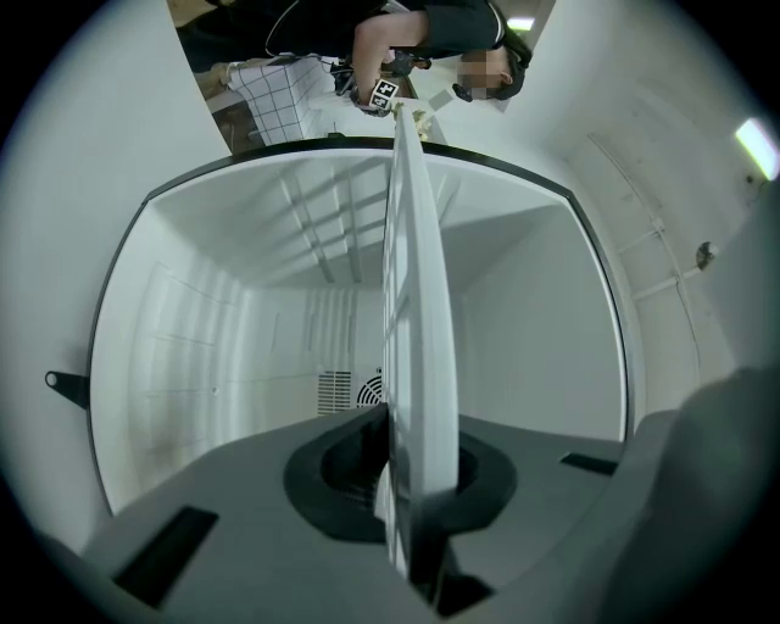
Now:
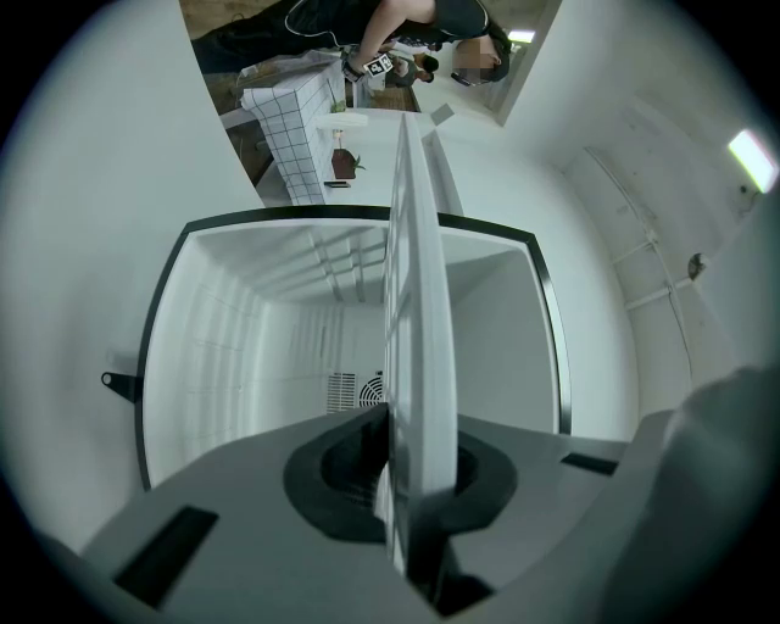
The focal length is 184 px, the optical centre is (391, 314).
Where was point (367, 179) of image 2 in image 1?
hidden
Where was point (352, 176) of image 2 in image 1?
hidden
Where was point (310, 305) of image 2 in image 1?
[297, 289]
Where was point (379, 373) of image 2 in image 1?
[379, 371]
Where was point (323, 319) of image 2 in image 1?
[313, 306]
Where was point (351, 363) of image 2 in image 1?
[346, 359]
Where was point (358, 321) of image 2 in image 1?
[356, 306]
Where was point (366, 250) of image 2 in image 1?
[360, 204]
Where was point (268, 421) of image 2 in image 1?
[250, 427]
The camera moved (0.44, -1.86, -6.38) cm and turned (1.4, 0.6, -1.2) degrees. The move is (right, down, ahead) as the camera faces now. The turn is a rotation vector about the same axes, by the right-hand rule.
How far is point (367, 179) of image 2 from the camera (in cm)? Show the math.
Match in image 1: hidden, so can't triangulate
Depth ≈ 103.0 cm
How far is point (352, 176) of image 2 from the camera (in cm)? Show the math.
Match in image 1: hidden, so can't triangulate
Depth ≈ 94.0 cm
